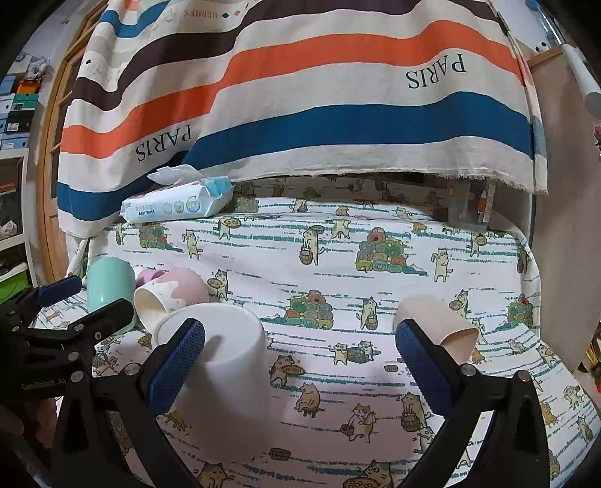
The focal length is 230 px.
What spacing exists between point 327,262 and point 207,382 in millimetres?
247

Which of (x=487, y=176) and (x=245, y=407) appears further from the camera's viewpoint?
(x=487, y=176)

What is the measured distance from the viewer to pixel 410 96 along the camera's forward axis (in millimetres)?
272

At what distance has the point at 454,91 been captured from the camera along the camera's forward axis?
0.648ft

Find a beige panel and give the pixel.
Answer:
(564, 225)

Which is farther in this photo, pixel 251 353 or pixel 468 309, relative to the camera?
pixel 468 309

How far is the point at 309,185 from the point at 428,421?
1.466ft

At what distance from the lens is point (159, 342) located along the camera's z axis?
113mm

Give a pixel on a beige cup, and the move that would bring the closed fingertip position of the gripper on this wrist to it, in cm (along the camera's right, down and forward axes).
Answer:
(436, 326), offset (14.7, 4.4, 8.2)

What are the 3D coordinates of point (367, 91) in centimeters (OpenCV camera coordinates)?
(10.4, -25.2, 28.3)

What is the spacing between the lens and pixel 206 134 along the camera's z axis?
1.164ft

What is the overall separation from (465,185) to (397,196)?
0.18 meters

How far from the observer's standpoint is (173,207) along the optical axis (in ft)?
1.10

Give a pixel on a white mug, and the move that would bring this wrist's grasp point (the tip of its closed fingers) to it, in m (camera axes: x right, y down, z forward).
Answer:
(225, 371), offset (-0.041, 0.027, -0.022)

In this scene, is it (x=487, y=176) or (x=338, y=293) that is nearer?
(x=487, y=176)

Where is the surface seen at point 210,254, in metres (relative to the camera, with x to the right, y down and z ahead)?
(-0.146, 0.002, 0.356)

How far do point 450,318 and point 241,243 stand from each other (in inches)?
11.98

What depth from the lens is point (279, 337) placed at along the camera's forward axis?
12.04 inches

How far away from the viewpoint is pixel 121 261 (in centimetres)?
28.6

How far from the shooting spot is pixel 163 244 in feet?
1.22
